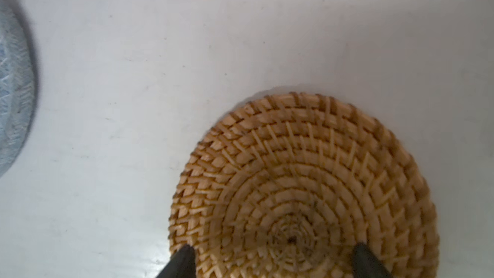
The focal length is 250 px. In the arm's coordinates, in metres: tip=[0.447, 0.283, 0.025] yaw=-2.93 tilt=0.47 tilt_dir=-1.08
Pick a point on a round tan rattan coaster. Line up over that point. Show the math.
Round tan rattan coaster: at (303, 172)
Where the gripper would land: (275, 247)
Offset right in the image ≈ 0.010 m
Offset up in the image ≈ 0.029 m
Image right, in the arm's axes = (cos(yaw), sin(yaw)) = (cos(-2.93), sin(-2.93)) = (-0.978, -0.210)
Image up, in the arm's axes = (-sin(yaw), cos(yaw)) = (0.210, -0.978)
Move = offset right × image right + offset up × image up = 0.010 × (-0.978, -0.210) + 0.029 × (0.210, -0.978) = (-0.004, -0.030) m
Target = tip + move = (0.447, 0.283) + (-0.004, -0.030) = (0.443, 0.253) m
Length of the move = √((-0.004)² + (-0.030)²) = 0.030 m
Lined up before the move (within 0.02 m)? 0.030 ≥ 0.02, so no
